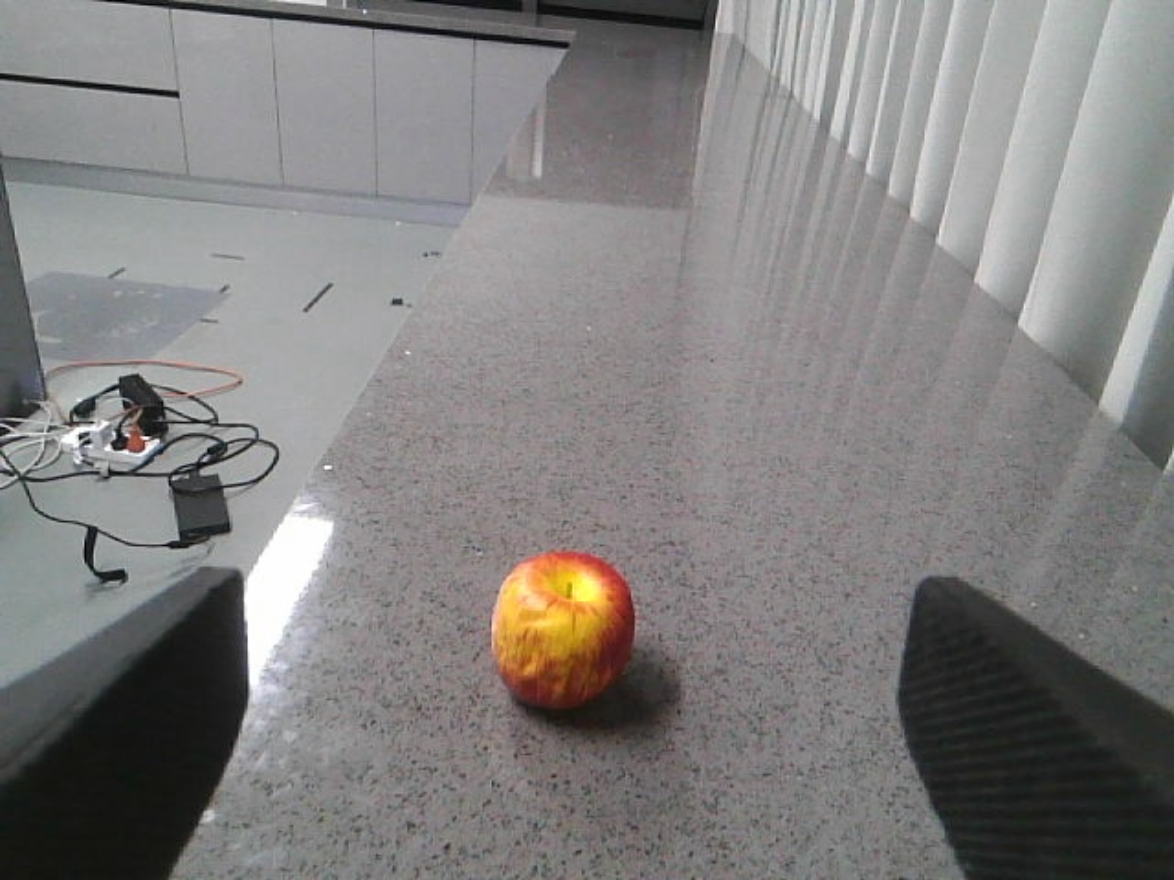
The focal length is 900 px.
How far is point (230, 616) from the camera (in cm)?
11.0
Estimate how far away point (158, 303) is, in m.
2.959
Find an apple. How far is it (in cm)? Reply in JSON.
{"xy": [564, 615], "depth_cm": 43.4}
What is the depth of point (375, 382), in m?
0.764
